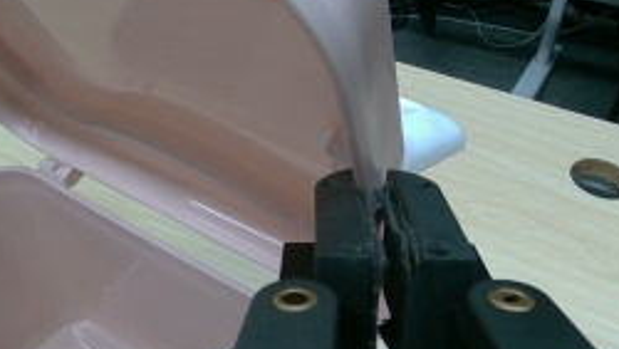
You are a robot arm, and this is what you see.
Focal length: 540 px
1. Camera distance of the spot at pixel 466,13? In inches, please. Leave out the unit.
78.5
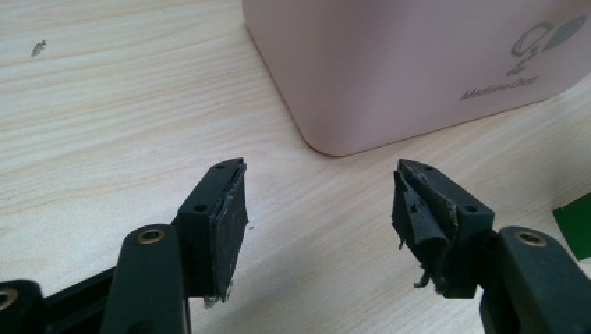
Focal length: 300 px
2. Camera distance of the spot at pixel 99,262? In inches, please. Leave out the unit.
5.0
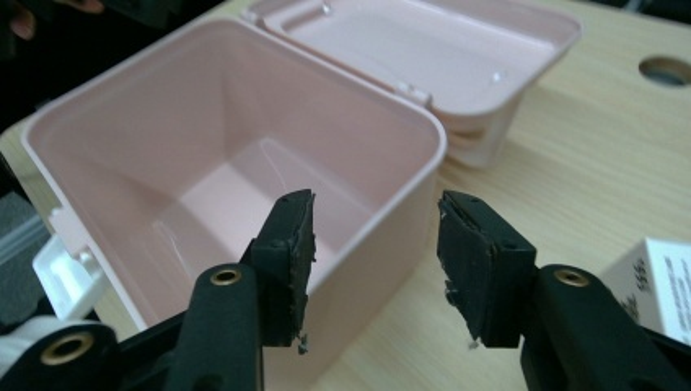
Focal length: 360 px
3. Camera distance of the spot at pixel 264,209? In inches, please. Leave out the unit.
12.3
